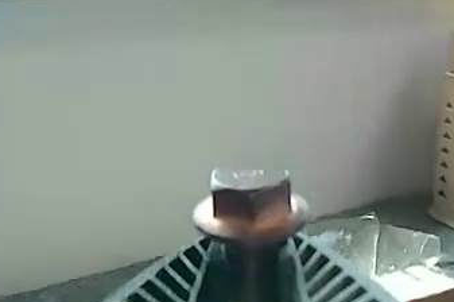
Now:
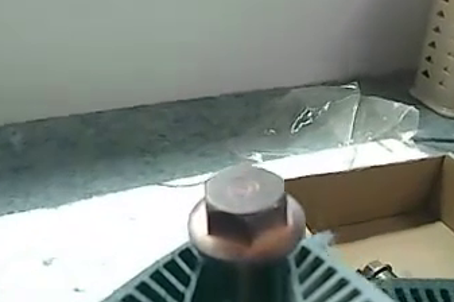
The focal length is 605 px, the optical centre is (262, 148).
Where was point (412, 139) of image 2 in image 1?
[437, 265]
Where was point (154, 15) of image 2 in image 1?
[167, 171]
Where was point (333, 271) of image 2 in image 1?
on the gripper
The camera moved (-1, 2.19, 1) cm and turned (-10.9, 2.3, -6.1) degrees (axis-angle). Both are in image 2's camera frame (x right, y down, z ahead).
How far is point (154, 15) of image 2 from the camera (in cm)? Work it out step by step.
Match in image 1: (167, 171)
Lens distortion: small
With the camera's turn undone = (167, 171) rotated by (10.9, -2.3, 6.1) degrees = (145, 43)
Shift in y = 43 - 15 = 28 px
Pixels from centre = 43 - 148 = -105 px
Depth = (focal length * move down - pixels from centre * move ahead) / shift = (605 * 2.19 - (-105) * 1) / 28 = (1324.95 - (-105)) / 28 = 1429.95 / 28 = 51.1 cm
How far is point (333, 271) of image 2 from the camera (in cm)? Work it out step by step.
Match in image 1: it moves with the camera, so can't triangulate
Estimated depth ~ 10.9 cm
